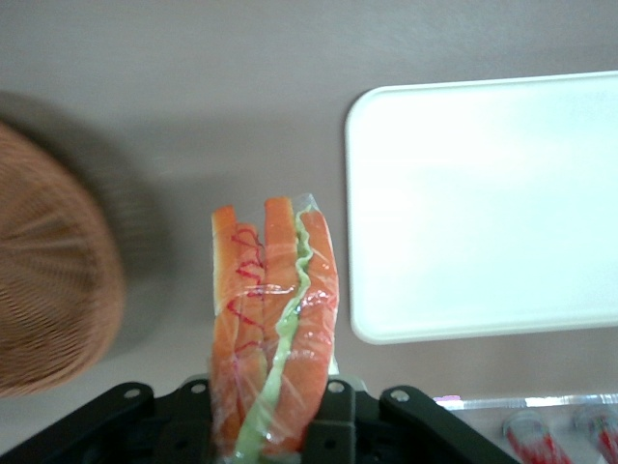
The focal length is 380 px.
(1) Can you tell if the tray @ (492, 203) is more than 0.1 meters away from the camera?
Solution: yes
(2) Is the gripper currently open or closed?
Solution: The gripper appears to be closed around an item.
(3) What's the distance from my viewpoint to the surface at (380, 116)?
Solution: 0.328 meters
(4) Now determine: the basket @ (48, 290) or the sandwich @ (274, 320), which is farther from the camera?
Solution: the basket
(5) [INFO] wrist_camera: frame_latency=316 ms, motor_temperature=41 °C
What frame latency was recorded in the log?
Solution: The recorded frame latency was 316 ms.
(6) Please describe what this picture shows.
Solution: The picture shows a black gripper with a plastic-wrapped, sandwich-like item between its jaws above a grey surface, with a brown woven basket on the left, a pale rectangular tray on the right, and part of a clear package with red contents at the lower right.
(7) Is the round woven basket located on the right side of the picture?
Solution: No, the round woven basket is on the left side of the picture.
